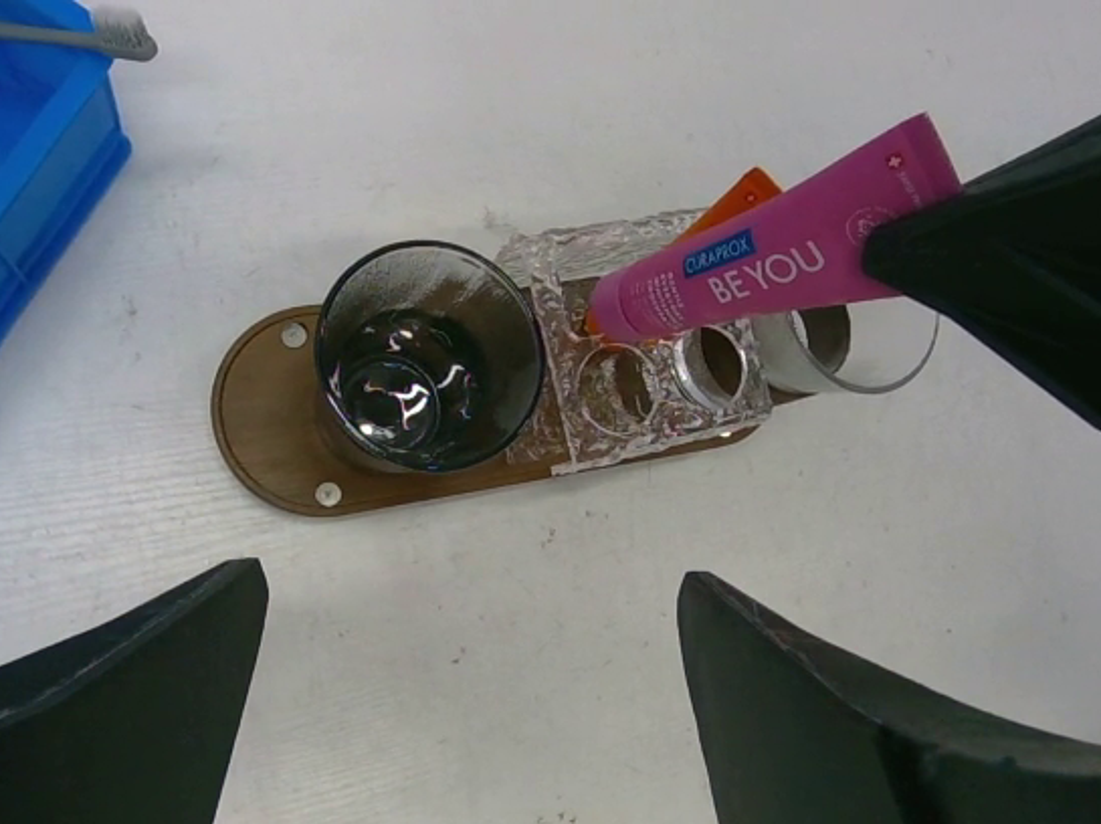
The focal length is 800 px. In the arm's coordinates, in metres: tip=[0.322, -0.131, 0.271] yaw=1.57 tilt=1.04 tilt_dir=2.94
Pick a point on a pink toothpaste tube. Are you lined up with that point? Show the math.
Pink toothpaste tube: at (788, 253)
Spot straight below the gripper: (326, 589)
Gap right in the image: about 0.106 m
Gap up in the image: about 0.097 m
Image right, in the arm's axes = (cos(yaw), sin(yaw)) = (cos(1.57), sin(1.57)) = (0.001, 1.000)
Image up, in the arm's axes = (-sin(yaw), cos(yaw)) = (-1.000, 0.001)
Move = gap right * image right + gap up * image up = 0.106 * (0.001, 1.000) + 0.097 * (-1.000, 0.001) = (-0.097, 0.106) m
Goal = tip + move = (0.322, -0.131) + (-0.097, 0.106) = (0.225, -0.025) m
Length of the move = sqrt((-0.097)^2 + 0.106^2) = 0.144 m
Lined up (within 0.02 m)? 0.144 >= 0.02, so no
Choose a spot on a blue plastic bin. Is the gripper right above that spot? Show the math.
Blue plastic bin: at (39, 182)
Spot straight below the gripper: (326, 589)
Gap right in the image: about -0.126 m
Gap up in the image: about 0.162 m
Image right, in the arm's axes = (cos(yaw), sin(yaw)) = (cos(1.57), sin(1.57)) = (0.001, 1.000)
Image up, in the arm's axes = (-sin(yaw), cos(yaw)) = (-1.000, 0.001)
Move = gap right * image right + gap up * image up = -0.126 * (0.001, 1.000) + 0.162 * (-1.000, 0.001) = (-0.162, -0.126) m
Goal = tip + move = (0.322, -0.131) + (-0.162, -0.126) = (0.160, -0.257) m
Length of the move = sqrt((-0.162)^2 + (-0.126)^2) = 0.205 m
Lined up (within 0.02 m)? 0.205 >= 0.02, so no
